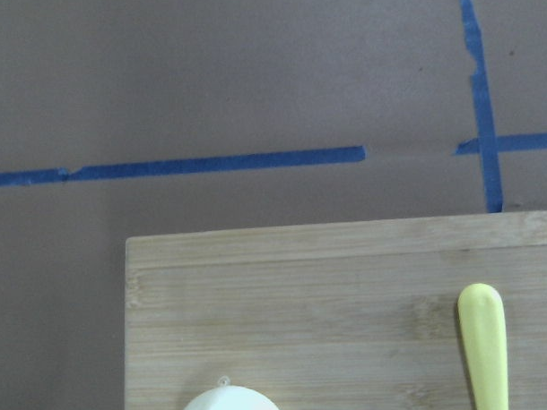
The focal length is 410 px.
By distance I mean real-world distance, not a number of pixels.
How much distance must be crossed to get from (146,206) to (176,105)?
0.070 meters

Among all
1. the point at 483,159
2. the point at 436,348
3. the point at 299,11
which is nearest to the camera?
the point at 436,348

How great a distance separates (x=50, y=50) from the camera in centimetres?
29.1

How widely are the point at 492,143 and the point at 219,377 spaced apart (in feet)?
0.689

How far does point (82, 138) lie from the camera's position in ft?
0.914

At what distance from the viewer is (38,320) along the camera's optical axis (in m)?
0.265

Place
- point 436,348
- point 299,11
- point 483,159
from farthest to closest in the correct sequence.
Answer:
1. point 299,11
2. point 483,159
3. point 436,348

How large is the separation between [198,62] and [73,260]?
0.155 metres

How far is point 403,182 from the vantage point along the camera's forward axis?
252 mm

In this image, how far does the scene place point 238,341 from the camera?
23.2 centimetres

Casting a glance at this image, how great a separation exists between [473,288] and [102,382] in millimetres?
222

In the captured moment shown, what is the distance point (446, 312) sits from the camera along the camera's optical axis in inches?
8.75

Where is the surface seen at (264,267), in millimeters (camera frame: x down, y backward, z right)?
(36, -237, -5)

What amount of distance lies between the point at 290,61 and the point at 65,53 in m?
0.159

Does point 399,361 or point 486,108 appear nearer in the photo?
point 399,361

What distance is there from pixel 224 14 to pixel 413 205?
7.00 inches

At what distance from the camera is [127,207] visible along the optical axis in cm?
26.8

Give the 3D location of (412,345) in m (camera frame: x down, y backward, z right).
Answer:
(0.075, -0.222, 0.074)

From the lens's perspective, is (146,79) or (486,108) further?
(146,79)

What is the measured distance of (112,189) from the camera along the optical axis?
10.68 inches

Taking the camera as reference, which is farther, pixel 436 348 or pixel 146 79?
pixel 146 79

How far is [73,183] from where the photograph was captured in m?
0.275

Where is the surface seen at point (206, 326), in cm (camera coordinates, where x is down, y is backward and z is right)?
(6.9, -23.5, -3.8)
